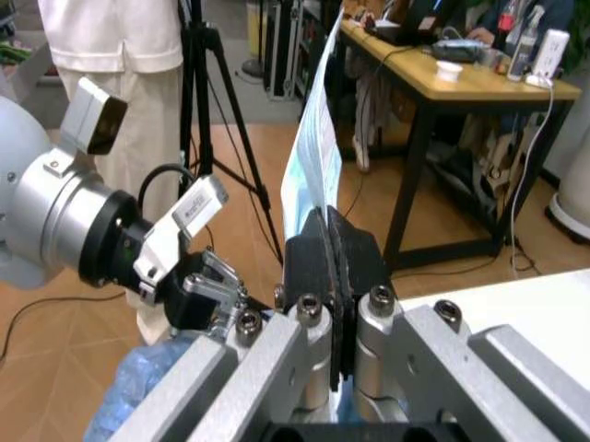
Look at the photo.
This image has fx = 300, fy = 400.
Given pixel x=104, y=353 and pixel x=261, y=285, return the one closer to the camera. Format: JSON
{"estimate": "pixel x=104, y=353"}
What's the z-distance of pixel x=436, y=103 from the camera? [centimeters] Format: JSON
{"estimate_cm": 116}
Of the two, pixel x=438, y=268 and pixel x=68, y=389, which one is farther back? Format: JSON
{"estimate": "pixel x=438, y=268"}
